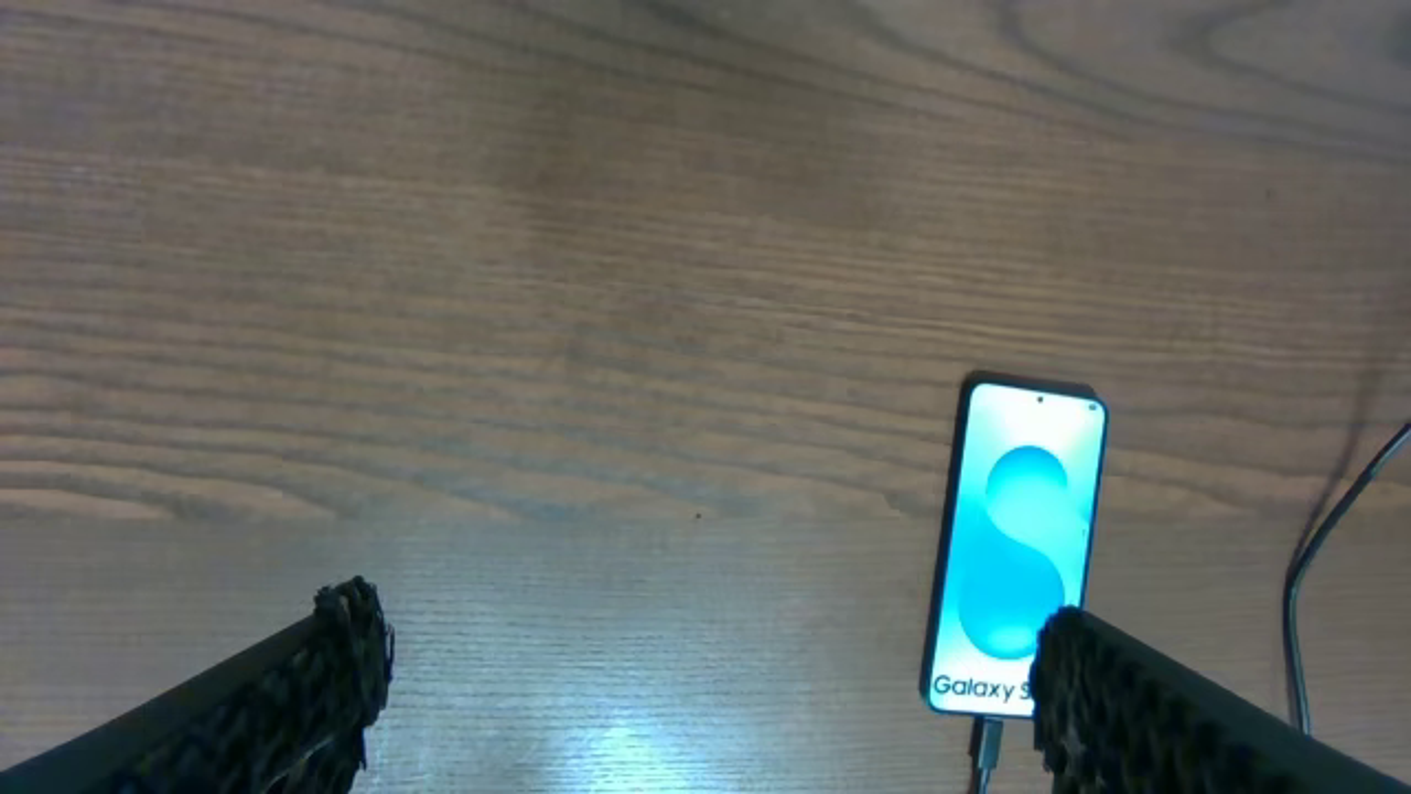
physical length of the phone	0.162 metres
